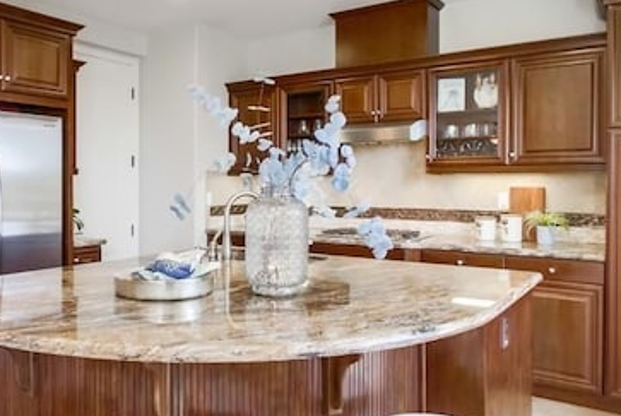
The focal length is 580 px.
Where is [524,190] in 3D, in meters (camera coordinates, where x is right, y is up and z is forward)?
(1.43, 0.12, 4.20)

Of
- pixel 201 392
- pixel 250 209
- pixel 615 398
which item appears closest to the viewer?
pixel 201 392

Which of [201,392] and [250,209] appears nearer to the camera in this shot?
[201,392]

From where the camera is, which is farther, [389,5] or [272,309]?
[389,5]

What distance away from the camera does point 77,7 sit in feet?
14.0

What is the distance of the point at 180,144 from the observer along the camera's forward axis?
4939 millimetres

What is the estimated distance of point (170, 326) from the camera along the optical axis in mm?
1383

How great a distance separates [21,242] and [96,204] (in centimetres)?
135

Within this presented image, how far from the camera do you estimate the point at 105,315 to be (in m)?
1.47

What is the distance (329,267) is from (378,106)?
2218 millimetres

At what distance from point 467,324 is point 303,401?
19.2 inches

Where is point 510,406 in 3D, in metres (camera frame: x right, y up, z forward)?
(0.72, -0.73, 2.27)

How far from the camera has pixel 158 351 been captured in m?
1.19

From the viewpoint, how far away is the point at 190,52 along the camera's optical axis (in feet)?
15.9

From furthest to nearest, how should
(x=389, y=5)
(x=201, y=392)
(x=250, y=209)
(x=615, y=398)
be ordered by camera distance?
(x=389, y=5) → (x=615, y=398) → (x=250, y=209) → (x=201, y=392)

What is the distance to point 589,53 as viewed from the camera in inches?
148

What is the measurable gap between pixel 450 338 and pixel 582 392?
2069 millimetres

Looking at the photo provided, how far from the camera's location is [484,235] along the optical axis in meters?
4.20

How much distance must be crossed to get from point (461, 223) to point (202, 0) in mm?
2538

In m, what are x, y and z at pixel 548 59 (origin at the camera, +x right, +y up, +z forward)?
(1.47, 0.94, 3.88)

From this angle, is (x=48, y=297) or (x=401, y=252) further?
(x=401, y=252)

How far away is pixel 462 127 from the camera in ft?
13.9

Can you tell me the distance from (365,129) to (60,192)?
7.51 feet
